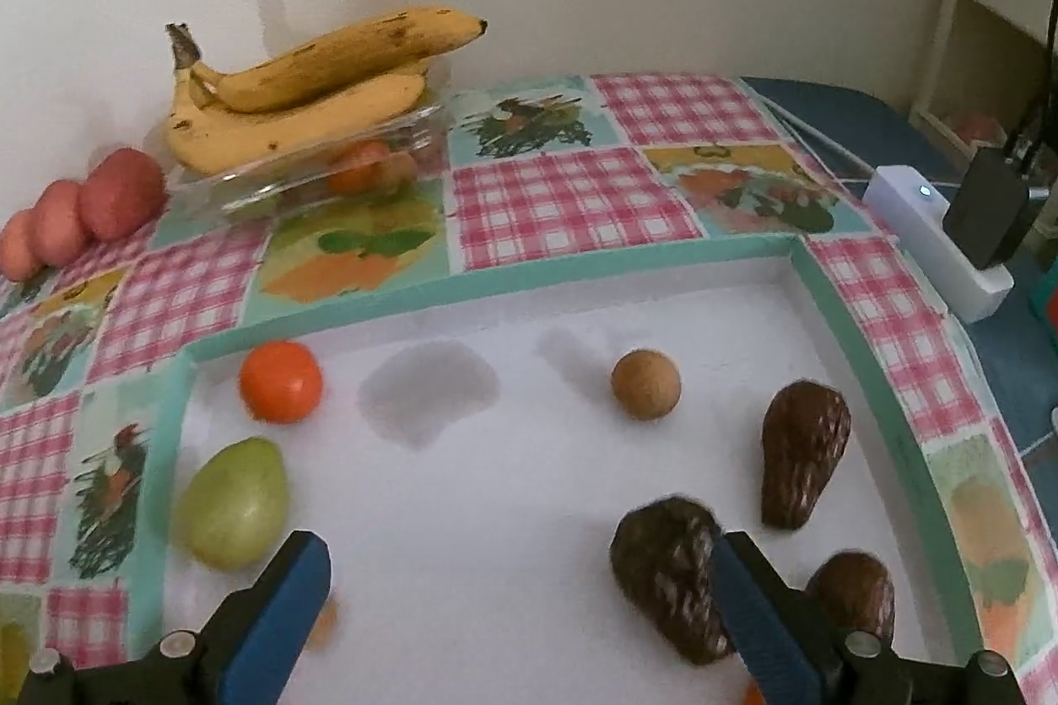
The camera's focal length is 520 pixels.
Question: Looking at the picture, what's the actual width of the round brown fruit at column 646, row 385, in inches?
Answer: About 1.0 in, judging by the image.

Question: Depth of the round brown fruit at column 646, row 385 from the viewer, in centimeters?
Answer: The depth is 18.4 cm.

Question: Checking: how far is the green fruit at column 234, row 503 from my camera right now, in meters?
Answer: Close to 0.156 m.

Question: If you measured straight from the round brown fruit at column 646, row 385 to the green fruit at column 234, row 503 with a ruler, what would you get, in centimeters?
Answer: 15.2 cm or so.

